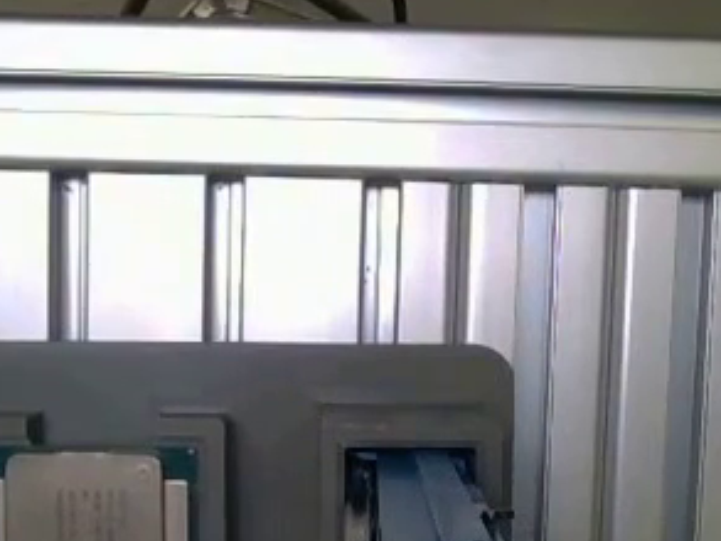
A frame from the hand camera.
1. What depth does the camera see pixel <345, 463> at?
~22.4 cm.
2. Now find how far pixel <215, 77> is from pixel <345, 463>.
~10.1 cm.
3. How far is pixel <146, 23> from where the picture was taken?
~25.0 cm.
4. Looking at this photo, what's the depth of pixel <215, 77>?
~24.8 cm.
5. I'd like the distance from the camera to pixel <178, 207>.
~24.6 cm.
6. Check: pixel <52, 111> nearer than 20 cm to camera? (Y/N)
N.
